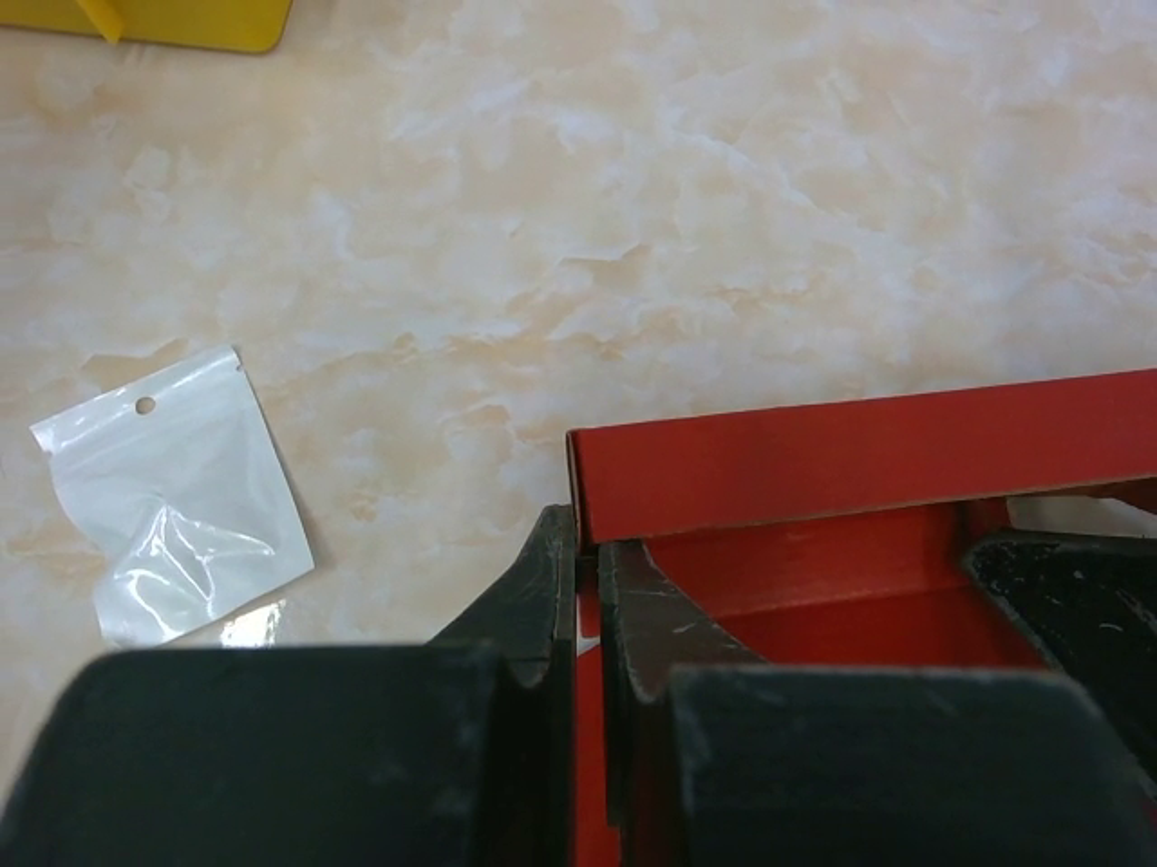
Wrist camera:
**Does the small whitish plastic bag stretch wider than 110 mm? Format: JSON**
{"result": false}

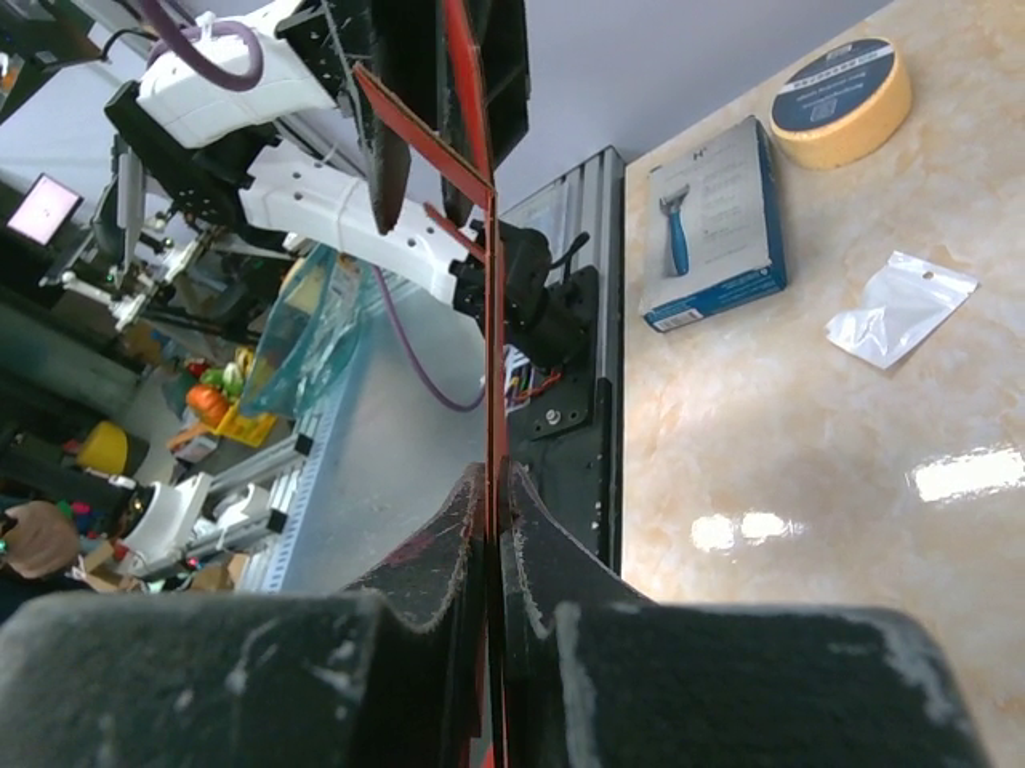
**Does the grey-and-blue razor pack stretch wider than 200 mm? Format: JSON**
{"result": false}

